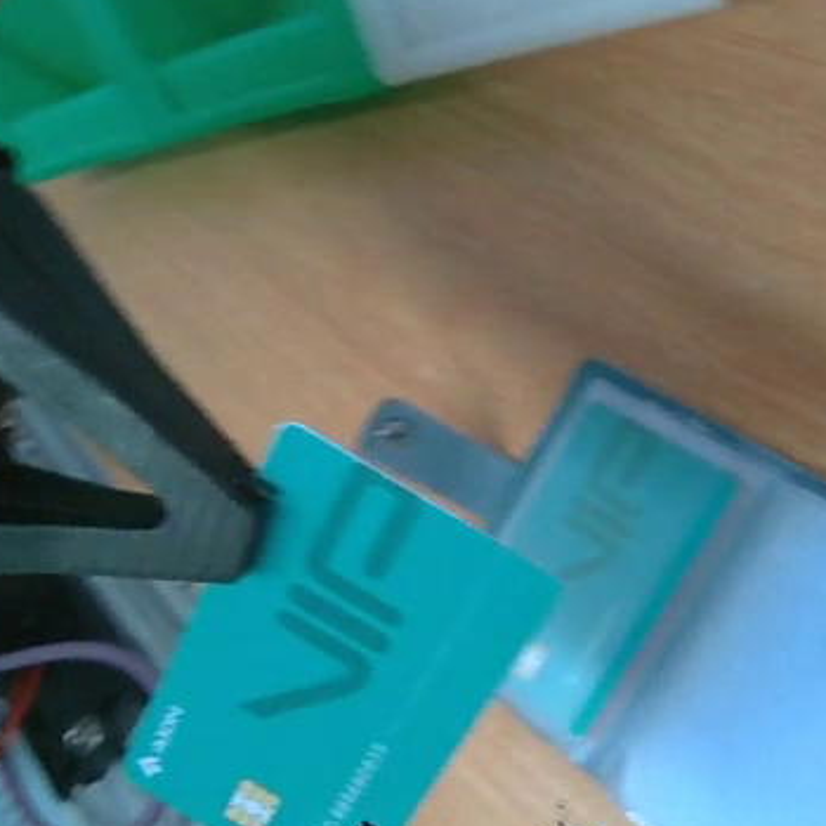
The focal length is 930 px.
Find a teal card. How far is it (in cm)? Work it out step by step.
Location: (326, 680)
Edge pixels: (204, 597), (456, 746)
Size in the image = √((456 - 204)² + (746 - 597)²) = 293 px
Actual size ≈ 5.3 cm
Distance = focal length × actual size / size in the image = 930 × 5.3 / 293 = 16.8 cm
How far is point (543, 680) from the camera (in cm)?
27.1
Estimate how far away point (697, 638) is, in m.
0.246
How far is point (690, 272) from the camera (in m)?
0.273
